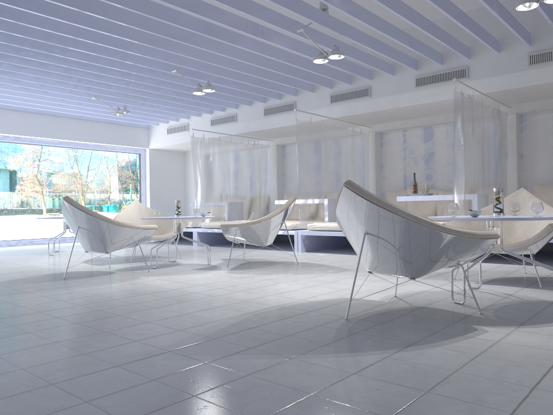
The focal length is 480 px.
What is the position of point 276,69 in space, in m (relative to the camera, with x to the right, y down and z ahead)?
(0.00, -1.86, 6.44)

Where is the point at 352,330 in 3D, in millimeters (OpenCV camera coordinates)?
(377, 606, 2363)

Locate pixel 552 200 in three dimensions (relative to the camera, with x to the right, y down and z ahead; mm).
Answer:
(3601, -88, 6256)

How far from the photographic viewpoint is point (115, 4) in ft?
14.0

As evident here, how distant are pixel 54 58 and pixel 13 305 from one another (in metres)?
3.88

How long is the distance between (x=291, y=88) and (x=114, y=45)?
316 centimetres

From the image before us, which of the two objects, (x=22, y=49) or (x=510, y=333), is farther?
(x=22, y=49)

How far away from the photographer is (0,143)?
32.9ft

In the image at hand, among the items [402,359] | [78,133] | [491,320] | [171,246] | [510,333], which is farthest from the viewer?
[78,133]

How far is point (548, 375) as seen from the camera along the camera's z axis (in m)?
1.70

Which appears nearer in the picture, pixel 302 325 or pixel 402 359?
pixel 402 359

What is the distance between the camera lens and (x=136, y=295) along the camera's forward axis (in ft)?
11.3

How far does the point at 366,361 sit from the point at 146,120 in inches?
347

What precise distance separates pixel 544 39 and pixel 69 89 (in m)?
6.63

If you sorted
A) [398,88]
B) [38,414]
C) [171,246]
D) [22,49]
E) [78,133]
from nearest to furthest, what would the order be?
1. [38,414]
2. [22,49]
3. [398,88]
4. [171,246]
5. [78,133]

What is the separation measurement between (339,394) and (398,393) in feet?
0.63

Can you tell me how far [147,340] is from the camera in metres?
2.24

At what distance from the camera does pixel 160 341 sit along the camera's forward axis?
2.22 meters

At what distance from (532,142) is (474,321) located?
16.7ft

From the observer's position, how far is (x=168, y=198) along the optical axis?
11.1 meters

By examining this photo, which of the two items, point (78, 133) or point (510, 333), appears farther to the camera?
point (78, 133)

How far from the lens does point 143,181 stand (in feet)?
35.1

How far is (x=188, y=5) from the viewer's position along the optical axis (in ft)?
14.6
